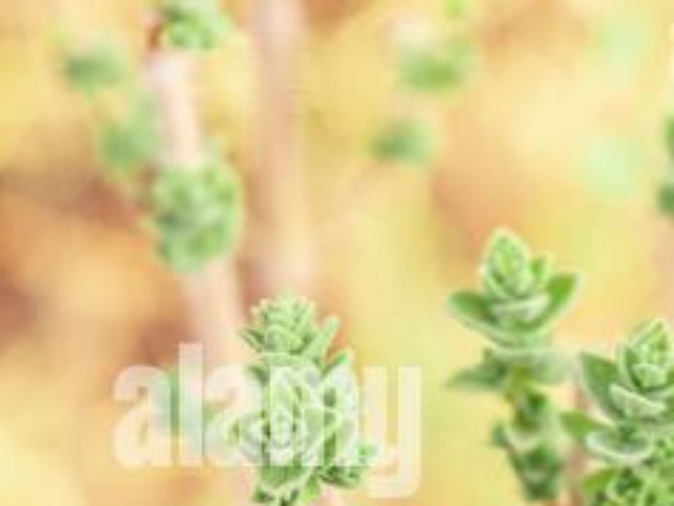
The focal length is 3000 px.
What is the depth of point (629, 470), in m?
0.30
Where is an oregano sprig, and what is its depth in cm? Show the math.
Location: (521, 356)
Opposite edges: (504, 231), (538, 498)
Size in pixels = sqrt((538 - 504)**2 + (498 - 231)**2) = 269 px
Actual size ~ 2.7 cm
Distance from the camera = focal length * actual size / size in pixels = 3000 * 2.7 / 269 = 30.1 cm
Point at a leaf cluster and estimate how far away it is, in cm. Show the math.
Location: (300, 407)
Opposite edges: (288, 297), (308, 501)
Size in pixels = sqrt((308 - 288)**2 + (501 - 297)**2) = 205 px
Actual size ~ 1.9 cm
Distance from the camera = focal length * actual size / size in pixels = 3000 * 1.9 / 205 = 27.8 cm
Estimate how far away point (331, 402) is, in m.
0.28
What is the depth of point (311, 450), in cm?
27.9
